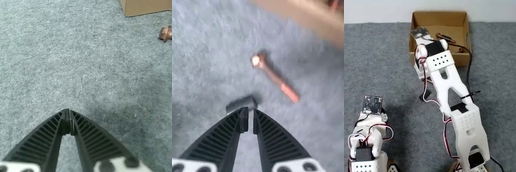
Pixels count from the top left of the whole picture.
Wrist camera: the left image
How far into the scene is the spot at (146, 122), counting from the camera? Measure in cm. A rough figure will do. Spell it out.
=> nineteen centimetres
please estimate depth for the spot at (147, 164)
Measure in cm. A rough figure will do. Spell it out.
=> seventeen centimetres
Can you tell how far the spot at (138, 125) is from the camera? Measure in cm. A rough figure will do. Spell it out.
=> nineteen centimetres
